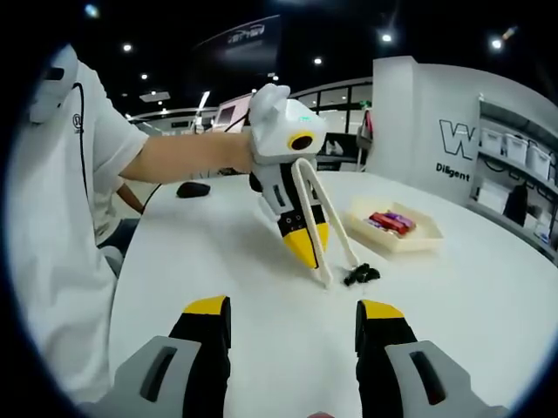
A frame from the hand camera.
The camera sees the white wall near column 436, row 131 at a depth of 1.6 m.
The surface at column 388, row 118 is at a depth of 2.1 m.
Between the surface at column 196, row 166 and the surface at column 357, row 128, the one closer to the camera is the surface at column 196, row 166.
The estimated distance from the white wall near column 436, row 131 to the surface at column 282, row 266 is 2.7 m.
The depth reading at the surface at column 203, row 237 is 0.3 m.
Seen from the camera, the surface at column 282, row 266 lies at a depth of 0.2 m.
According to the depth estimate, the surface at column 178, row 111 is 4.0 m from the camera.
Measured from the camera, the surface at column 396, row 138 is 2.1 m away.
